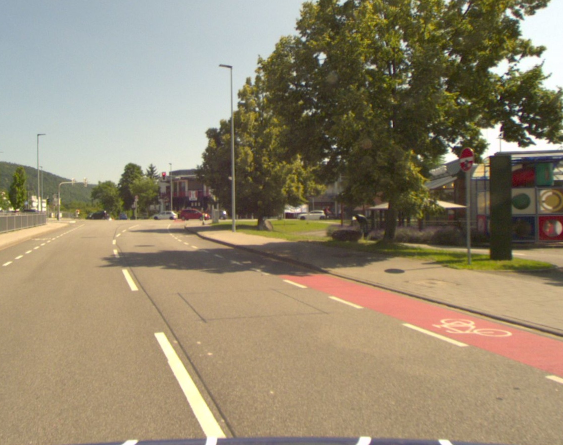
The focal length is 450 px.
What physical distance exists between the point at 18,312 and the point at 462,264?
10591 mm

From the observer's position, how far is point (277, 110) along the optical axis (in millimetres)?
15954

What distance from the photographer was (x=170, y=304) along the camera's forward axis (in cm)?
767

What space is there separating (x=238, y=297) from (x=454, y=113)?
33.1 feet

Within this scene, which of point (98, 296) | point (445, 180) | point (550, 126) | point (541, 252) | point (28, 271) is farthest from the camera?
point (445, 180)

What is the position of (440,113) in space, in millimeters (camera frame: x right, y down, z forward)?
(5064, -3611, 15926)

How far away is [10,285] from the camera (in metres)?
9.48

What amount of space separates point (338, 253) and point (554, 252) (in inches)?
398

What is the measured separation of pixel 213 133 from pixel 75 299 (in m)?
26.5

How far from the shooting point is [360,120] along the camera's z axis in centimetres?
1329

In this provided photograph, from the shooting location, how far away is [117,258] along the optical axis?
1447cm

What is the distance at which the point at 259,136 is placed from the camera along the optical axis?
109 ft

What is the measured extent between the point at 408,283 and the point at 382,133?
182 inches

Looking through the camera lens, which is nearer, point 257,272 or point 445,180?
point 257,272

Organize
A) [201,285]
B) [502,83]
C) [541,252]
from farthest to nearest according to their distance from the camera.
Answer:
[541,252] > [502,83] > [201,285]

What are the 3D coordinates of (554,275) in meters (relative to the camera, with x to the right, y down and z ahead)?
(6.23, 1.23, 11.80)

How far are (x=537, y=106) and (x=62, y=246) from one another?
1874 cm

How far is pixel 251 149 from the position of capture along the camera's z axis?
106 ft

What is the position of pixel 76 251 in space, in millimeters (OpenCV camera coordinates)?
(-8220, 1158, 16958)

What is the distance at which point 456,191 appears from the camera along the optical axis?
33.7 metres

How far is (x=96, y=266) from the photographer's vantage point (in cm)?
1257

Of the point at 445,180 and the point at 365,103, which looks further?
the point at 445,180
